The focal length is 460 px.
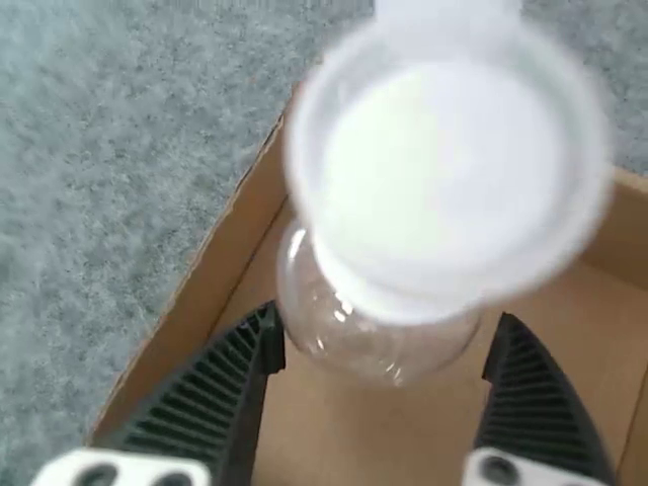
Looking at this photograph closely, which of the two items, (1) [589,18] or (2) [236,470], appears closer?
(2) [236,470]

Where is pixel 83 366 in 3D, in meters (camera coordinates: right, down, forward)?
(-0.090, 0.044, 0.164)

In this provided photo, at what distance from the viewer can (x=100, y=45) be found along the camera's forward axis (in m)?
0.214

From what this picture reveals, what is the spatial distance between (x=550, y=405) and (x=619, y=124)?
177 millimetres

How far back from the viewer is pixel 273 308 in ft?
0.398

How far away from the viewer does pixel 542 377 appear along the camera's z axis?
98 millimetres

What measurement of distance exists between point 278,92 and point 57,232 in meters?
0.110

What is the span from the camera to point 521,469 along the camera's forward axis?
0.237 ft

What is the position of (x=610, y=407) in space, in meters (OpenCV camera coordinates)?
(0.101, 0.060, 0.167)

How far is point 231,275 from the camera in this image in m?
0.164

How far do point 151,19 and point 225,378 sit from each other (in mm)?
196

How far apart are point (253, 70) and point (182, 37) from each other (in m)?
0.039

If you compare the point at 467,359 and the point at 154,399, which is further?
the point at 467,359

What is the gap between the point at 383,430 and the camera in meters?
0.161

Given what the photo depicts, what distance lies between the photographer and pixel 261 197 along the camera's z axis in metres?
0.159

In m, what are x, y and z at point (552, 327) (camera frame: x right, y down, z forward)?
(0.084, 0.032, 0.176)

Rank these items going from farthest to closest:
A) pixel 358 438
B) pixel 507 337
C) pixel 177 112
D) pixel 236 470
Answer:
pixel 177 112 > pixel 358 438 > pixel 507 337 > pixel 236 470

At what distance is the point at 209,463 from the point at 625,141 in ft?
0.726

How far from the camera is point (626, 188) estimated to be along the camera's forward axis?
0.144 meters

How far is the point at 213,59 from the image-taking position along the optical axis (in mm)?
215

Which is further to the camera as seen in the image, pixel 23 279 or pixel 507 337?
pixel 23 279

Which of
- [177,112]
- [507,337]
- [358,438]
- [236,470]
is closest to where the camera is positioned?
[236,470]

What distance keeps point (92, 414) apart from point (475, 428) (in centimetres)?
13.4
